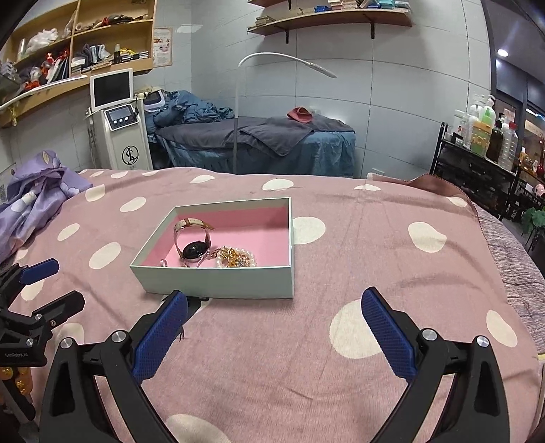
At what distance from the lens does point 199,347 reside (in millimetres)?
180

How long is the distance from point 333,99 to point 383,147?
1.515 feet

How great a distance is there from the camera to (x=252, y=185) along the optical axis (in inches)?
19.42

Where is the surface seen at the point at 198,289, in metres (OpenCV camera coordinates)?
(-0.084, 0.077, 0.231)

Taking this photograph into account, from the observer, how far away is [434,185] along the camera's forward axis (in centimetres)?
39.9

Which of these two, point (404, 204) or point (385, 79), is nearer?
point (404, 204)

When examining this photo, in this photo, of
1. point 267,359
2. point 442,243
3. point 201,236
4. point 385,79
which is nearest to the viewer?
point 267,359

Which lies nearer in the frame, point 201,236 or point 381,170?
point 201,236

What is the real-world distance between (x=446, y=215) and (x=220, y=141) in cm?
105.3

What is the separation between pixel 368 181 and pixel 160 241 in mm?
436

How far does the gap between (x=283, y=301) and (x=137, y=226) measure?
12.83 inches

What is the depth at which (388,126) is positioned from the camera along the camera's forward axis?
108.2 cm

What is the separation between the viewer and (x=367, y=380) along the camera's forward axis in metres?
0.132

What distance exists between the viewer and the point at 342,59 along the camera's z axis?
106.9 centimetres

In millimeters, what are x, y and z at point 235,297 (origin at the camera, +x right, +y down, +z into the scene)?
(-42, 85, 232)

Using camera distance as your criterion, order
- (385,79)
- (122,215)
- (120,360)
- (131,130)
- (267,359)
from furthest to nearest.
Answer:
(131,130) > (385,79) > (122,215) > (267,359) > (120,360)

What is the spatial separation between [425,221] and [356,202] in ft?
0.430

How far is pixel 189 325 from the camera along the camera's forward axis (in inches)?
7.98

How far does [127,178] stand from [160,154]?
139.2 centimetres

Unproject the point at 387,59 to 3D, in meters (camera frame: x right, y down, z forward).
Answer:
(0.660, -0.953, 0.875)

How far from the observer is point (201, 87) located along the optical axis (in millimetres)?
2207

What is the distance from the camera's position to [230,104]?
1983 millimetres

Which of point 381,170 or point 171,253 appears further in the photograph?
point 381,170
